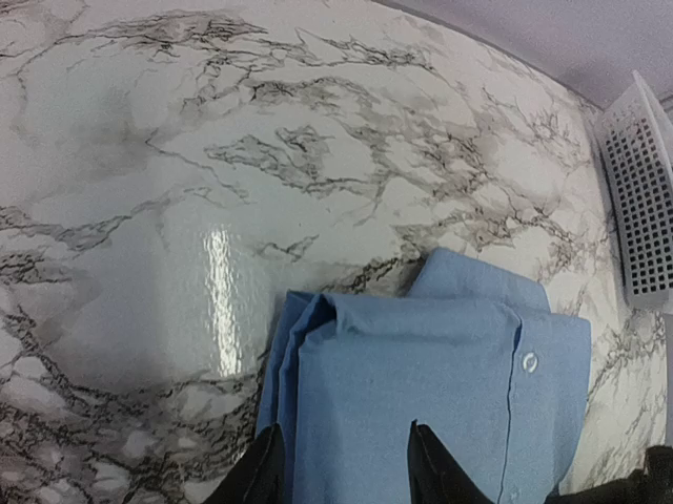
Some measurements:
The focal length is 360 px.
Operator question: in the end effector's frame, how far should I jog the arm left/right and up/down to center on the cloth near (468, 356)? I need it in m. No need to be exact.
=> It's 0.07 m right and 0.05 m down in the gripper's frame.
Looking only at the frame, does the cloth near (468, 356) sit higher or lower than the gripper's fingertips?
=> The cloth near (468, 356) is higher in the frame.
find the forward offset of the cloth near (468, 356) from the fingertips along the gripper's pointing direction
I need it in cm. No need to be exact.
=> 9 cm more.
